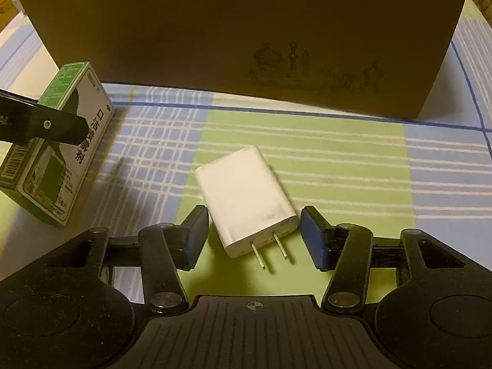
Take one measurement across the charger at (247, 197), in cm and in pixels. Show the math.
True span ≈ 5.4 cm
Edge pixels: (228, 154), (267, 244)
Span in pixels = √((267 − 228)² + (244 − 154)²) = 98 px
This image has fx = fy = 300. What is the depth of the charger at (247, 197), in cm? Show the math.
Depth = focal length × true span / span in pixels = 300 × 5.4 / 98 = 16.5 cm
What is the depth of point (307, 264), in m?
0.157
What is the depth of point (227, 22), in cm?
17.8
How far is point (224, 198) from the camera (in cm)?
15.1
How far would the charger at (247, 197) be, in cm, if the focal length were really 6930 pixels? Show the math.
Depth = focal length × true span / span in pixels = 6930 × 5.4 / 98 = 381.9 cm
